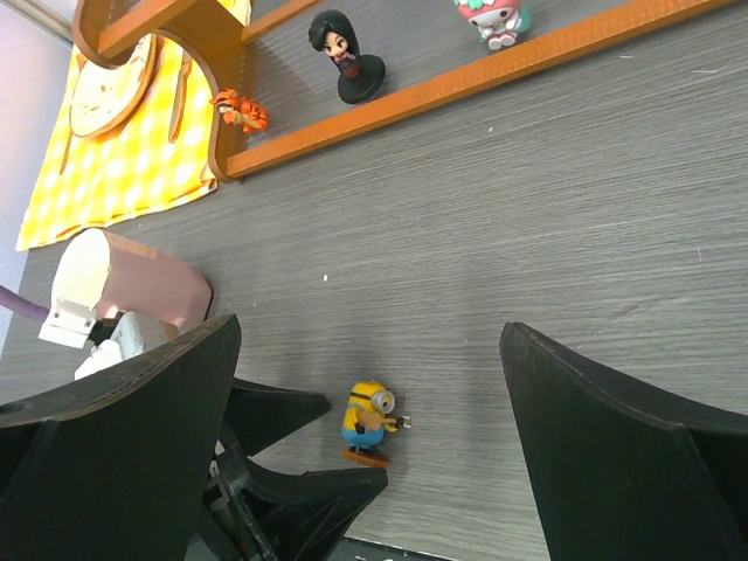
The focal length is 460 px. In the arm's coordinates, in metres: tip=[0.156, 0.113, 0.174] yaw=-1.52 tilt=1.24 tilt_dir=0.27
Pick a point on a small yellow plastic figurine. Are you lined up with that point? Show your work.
Small yellow plastic figurine: pixel (367, 421)
Going straight down, the gripper lands at: (511, 378)
Offset right in the picture ≈ -0.090 m
Offset up in the picture ≈ -0.025 m
Picture right, in the arm's axes = (cos(yaw), sin(yaw)) = (cos(-1.52), sin(-1.52)) = (0.051, -0.999)
Picture up, in the arm's axes = (-sin(yaw), cos(yaw)) = (0.999, 0.051)
Move = offset right × picture right + offset up × picture up = -0.090 × (0.051, -0.999) + (-0.025) × (0.999, 0.051) = (-0.030, 0.089) m
New position = tip + move = (0.156, 0.113) + (-0.030, 0.089) = (0.126, 0.202) m
Distance to move = √((-0.030)² + 0.089²) = 0.094 m
Lined up (within 0.02 m)? 0.094 ≥ 0.02, so no
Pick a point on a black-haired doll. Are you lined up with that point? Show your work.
Black-haired doll: pixel (331, 29)
Going straight down, the gripper lands at: (511, 378)
Offset right in the picture ≈ -0.096 m
Offset up in the picture ≈ 0.260 m
Picture right, in the arm's axes = (cos(yaw), sin(yaw)) = (cos(-1.52), sin(-1.52)) = (0.051, -0.999)
Picture up, in the arm's axes = (-sin(yaw), cos(yaw)) = (0.999, 0.051)
Move = offset right × picture right + offset up × picture up = -0.096 × (0.051, -0.999) + 0.260 × (0.999, 0.051) = (0.255, 0.109) m
New position = tip + move = (0.156, 0.113) + (0.255, 0.109) = (0.411, 0.222) m
Distance to move = √(0.255² + 0.109²) = 0.277 m
Lined up (within 0.02 m)? 0.277 ≥ 0.02, so no
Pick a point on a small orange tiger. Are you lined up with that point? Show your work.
Small orange tiger: pixel (242, 111)
Going straight down, the gripper lands at: (511, 378)
Offset right in the picture ≈ -0.212 m
Offset up in the picture ≈ 0.245 m
Picture right, in the arm's axes = (cos(yaw), sin(yaw)) = (cos(-1.52), sin(-1.52)) = (0.051, -0.999)
Picture up, in the arm's axes = (-sin(yaw), cos(yaw)) = (0.999, 0.051)
Move = offset right × picture right + offset up × picture up = -0.212 × (0.051, -0.999) + 0.245 × (0.999, 0.051) = (0.234, 0.224) m
New position = tip + move = (0.156, 0.113) + (0.234, 0.224) = (0.390, 0.337) m
Distance to move = √(0.234² + 0.224²) = 0.324 m
Lined up (within 0.02 m)? 0.324 ≥ 0.02, so no
